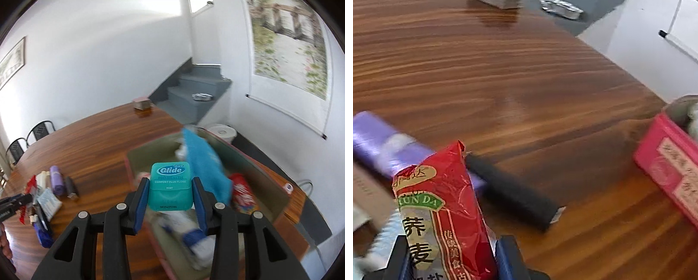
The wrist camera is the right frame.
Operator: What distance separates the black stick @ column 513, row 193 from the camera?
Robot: From the lens, the black stick @ column 513, row 193 is about 0.219 meters away.
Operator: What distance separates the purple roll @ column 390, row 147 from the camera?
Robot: From the lens, the purple roll @ column 390, row 147 is about 0.203 meters away.
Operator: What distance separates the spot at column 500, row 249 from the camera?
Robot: From the lens, the spot at column 500, row 249 is about 0.103 meters away.
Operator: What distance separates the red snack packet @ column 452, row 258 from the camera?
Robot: From the lens, the red snack packet @ column 452, row 258 is about 0.101 meters away.
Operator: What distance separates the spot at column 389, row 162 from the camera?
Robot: From the lens, the spot at column 389, row 162 is about 0.200 meters away.
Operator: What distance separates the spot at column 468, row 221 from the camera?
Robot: From the lens, the spot at column 468, row 221 is about 0.111 meters away.
